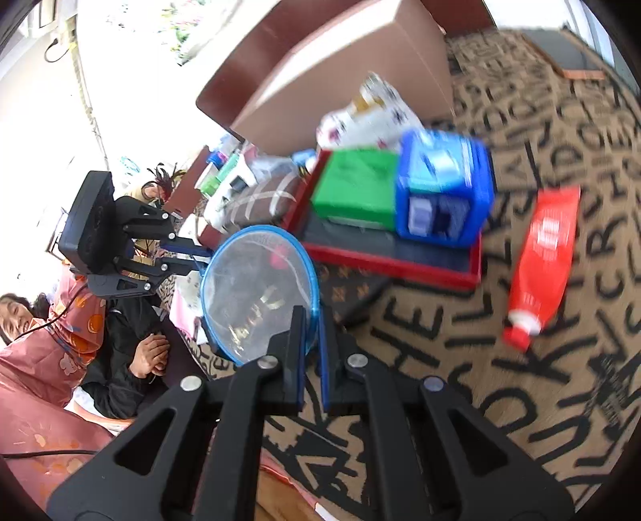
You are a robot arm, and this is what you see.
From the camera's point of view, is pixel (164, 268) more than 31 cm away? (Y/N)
N
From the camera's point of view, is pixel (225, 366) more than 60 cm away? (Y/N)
N
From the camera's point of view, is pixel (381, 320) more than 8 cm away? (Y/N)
Y
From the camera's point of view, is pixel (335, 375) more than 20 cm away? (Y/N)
N
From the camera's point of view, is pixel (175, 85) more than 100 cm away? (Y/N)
N
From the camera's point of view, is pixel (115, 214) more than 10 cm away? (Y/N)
Y
